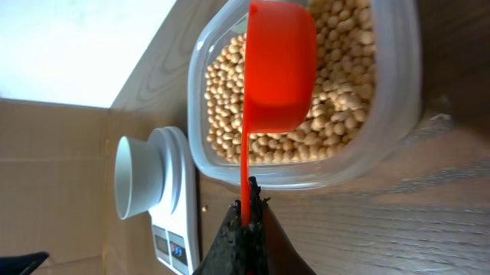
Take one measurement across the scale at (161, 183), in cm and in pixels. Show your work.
Actual span ≈ 22.4 cm
Opposite edges: (152, 131), (158, 259)
Span in pixels = √((158 − 152)² + (259 − 131)²) = 128 px
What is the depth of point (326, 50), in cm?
14.7
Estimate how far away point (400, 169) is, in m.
0.14
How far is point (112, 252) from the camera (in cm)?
86.5
